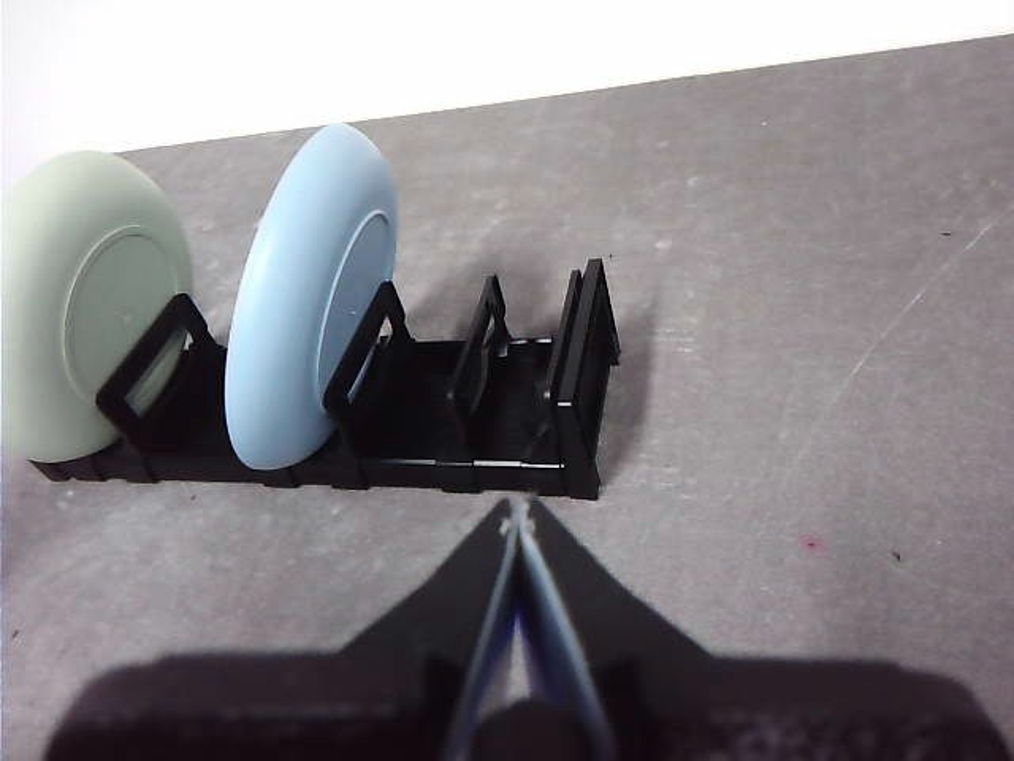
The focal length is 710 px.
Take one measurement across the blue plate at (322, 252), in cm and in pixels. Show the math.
Physical size ≈ 18.0 cm
Opposite edges: (245, 461), (367, 139)
Size in the image = √((367 − 245)² + (461 − 139)²) = 344 px
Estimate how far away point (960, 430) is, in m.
0.371
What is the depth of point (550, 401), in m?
0.353
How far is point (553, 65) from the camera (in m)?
0.745
